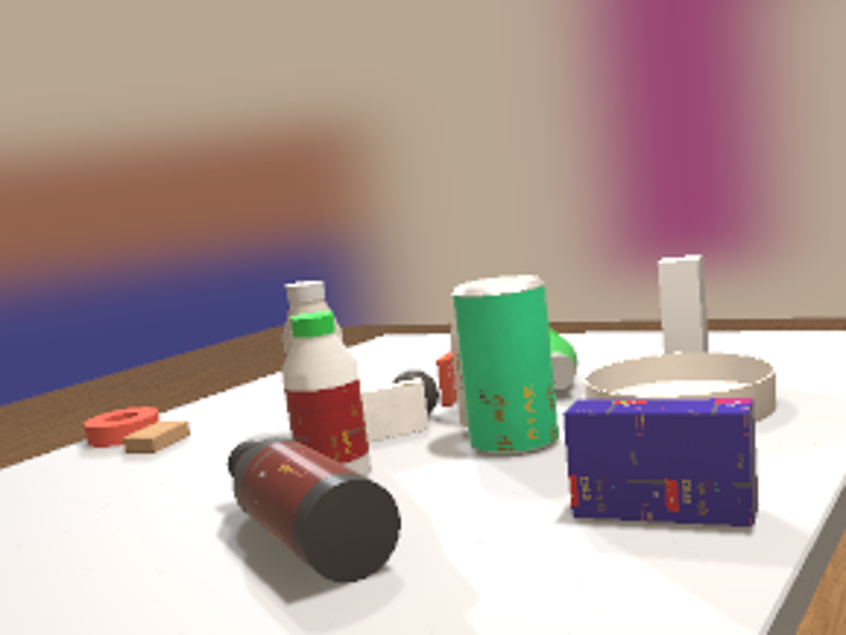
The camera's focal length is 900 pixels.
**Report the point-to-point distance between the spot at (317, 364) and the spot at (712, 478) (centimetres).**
26.8

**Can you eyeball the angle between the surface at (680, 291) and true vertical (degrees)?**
0

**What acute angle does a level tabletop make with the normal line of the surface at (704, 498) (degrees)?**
0

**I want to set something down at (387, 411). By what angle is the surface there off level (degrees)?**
90

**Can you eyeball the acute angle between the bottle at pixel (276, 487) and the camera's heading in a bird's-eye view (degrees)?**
28

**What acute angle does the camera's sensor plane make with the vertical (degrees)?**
8

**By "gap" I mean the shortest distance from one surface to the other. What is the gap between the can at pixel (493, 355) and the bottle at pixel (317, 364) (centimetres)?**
7.5

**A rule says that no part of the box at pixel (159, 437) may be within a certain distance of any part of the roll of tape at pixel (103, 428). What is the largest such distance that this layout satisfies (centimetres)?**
0.9

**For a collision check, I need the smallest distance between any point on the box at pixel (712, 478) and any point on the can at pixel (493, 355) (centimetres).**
9.8

